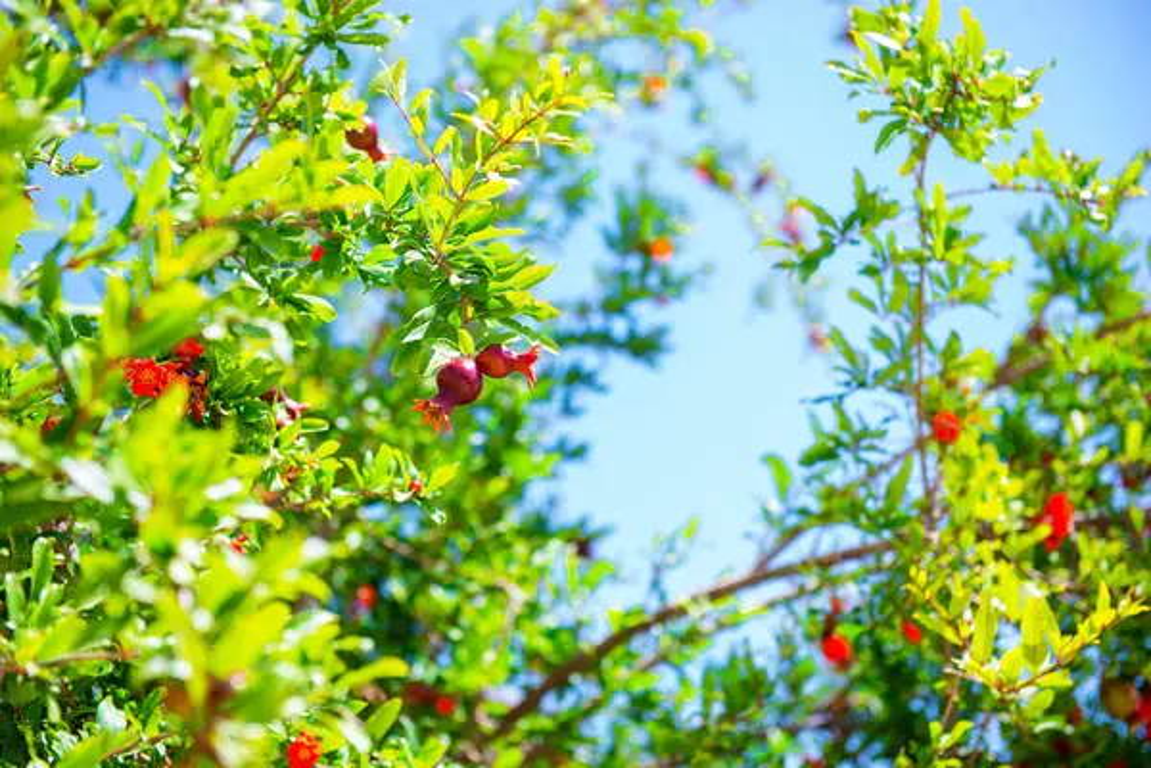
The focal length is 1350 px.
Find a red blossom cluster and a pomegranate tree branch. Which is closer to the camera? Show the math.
Red blossom cluster: pixel (171, 373), depth ≈ 100.0 cm
Pomegranate tree branch: pixel (672, 615), depth ≈ 171.6 cm
Depths: 100.0 < 171.6
Closer to the camera: red blossom cluster
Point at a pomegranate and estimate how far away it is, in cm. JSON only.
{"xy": [451, 392], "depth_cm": 102.2}
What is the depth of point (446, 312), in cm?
102.5
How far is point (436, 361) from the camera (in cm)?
99.9
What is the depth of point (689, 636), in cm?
171.8
